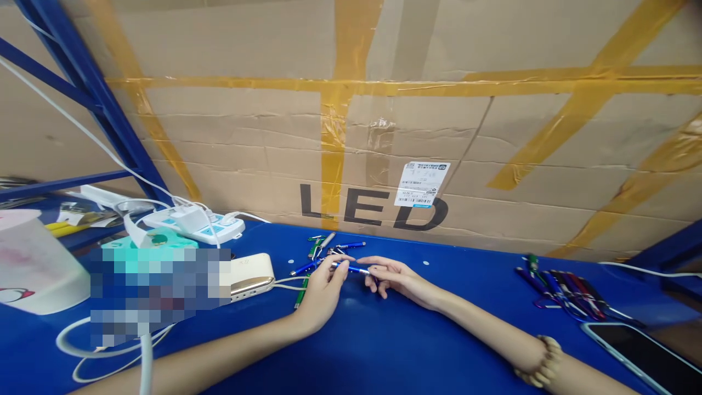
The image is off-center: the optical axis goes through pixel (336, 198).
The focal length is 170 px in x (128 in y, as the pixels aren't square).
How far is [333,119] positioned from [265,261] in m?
0.35

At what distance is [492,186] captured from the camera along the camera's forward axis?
32.1cm

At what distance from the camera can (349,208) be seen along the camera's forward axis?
1.356 ft

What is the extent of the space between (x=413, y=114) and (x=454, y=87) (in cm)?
6.3

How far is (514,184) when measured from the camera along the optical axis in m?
0.31

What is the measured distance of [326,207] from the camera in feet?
1.40

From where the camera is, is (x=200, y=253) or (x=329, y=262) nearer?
(x=329, y=262)

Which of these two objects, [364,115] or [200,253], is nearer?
[364,115]

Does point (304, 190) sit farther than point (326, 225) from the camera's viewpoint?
No

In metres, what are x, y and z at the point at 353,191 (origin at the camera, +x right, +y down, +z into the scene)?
(0.038, -0.020, 0.385)

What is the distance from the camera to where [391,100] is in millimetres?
270

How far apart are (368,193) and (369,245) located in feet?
0.53

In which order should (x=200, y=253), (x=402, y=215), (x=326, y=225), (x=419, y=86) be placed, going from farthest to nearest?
1. (x=326, y=225)
2. (x=402, y=215)
3. (x=200, y=253)
4. (x=419, y=86)

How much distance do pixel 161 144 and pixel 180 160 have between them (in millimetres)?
52

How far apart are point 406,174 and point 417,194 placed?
0.217 ft

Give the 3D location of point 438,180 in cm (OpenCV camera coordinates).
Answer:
(19.4, -4.5, 33.0)

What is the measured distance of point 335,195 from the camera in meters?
0.40

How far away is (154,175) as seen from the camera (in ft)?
1.42

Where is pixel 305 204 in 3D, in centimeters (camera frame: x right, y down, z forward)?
(-7.8, 2.2, 43.2)

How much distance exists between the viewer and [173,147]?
383mm

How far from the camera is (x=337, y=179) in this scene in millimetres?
370

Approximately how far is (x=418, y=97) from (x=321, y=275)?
14.93 inches

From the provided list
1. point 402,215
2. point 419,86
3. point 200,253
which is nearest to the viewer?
point 419,86
